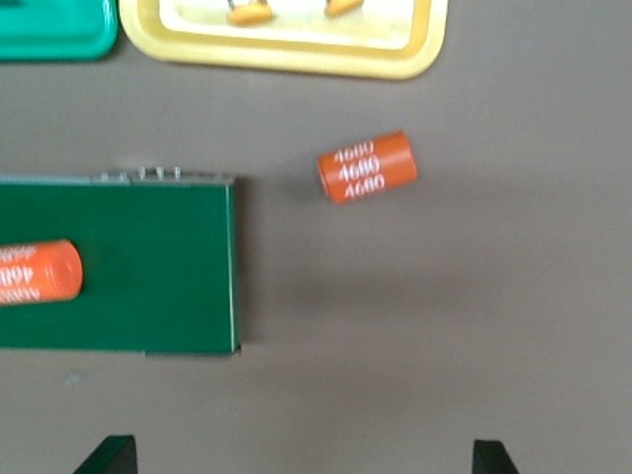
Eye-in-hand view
The camera is separated from point [211, 102] by 52 cm.
The distance from the camera to point [597, 374] is 57 cm.
Point [93, 135] sits 53 cm from the camera.
Seen from the camera, point [572, 368] lies at a depth of 57 cm.
The distance separating point [170, 313] and point [609, 197] is roughly 41 cm.
The estimated depth of point [609, 197] from the camera is 52 cm.
